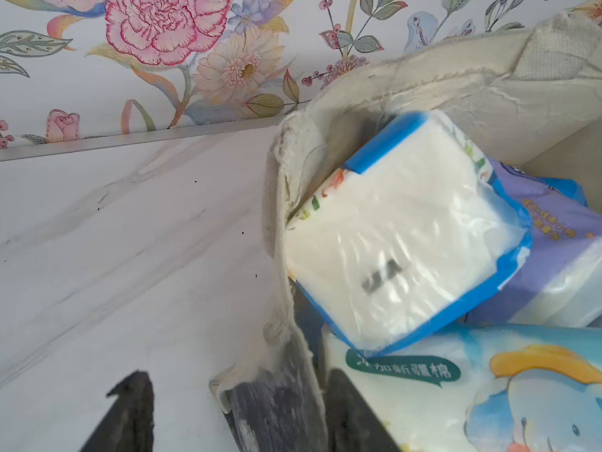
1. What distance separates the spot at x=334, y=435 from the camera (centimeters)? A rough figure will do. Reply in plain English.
The spot at x=334, y=435 has a depth from the camera of 9 centimeters.
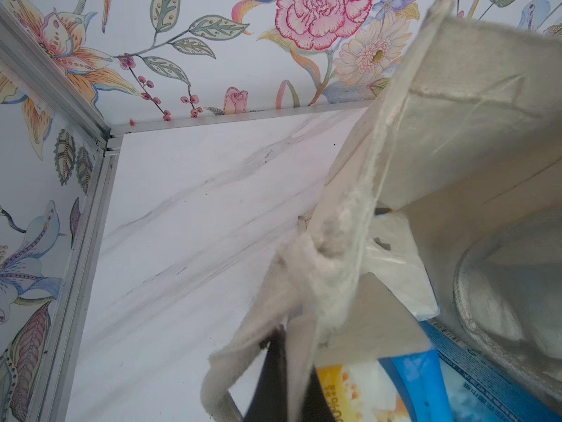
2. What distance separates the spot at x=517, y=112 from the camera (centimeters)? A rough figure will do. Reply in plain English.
The spot at x=517, y=112 has a depth from the camera of 13 centimeters.
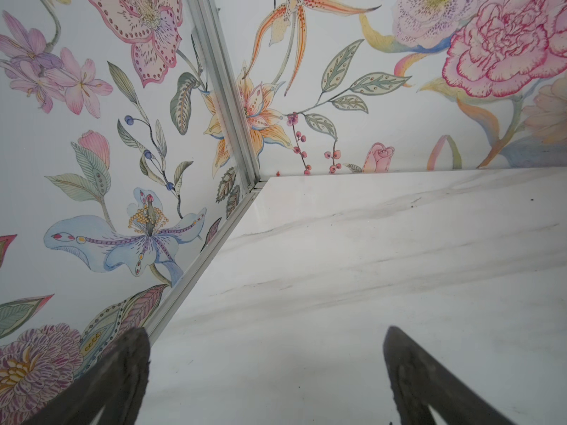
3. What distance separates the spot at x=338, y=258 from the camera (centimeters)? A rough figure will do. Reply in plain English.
The spot at x=338, y=258 has a depth from the camera of 30 centimeters.
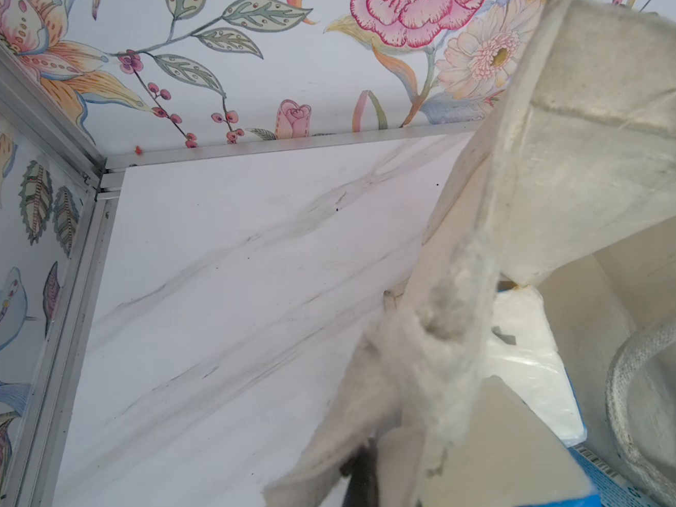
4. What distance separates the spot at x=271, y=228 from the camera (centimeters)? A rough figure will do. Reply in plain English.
The spot at x=271, y=228 has a depth from the camera of 42 centimeters.
